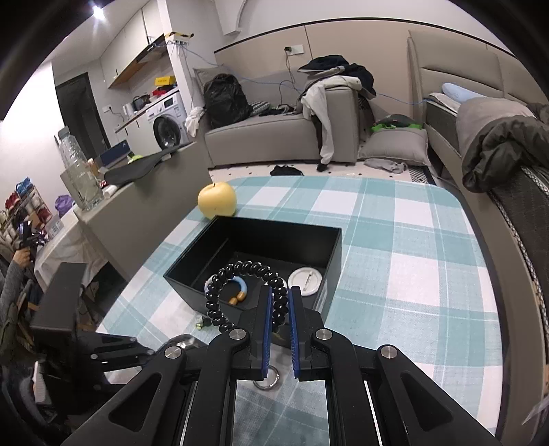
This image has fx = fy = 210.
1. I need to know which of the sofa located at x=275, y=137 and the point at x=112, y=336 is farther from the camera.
the sofa located at x=275, y=137
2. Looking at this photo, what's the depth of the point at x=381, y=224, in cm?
30.9 centimetres
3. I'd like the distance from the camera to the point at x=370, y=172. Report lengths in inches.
45.1 inches
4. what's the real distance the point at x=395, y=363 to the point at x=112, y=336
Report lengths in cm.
24.4 centimetres
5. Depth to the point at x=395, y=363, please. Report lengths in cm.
5.7 centimetres
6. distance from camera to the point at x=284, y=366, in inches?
7.2 inches
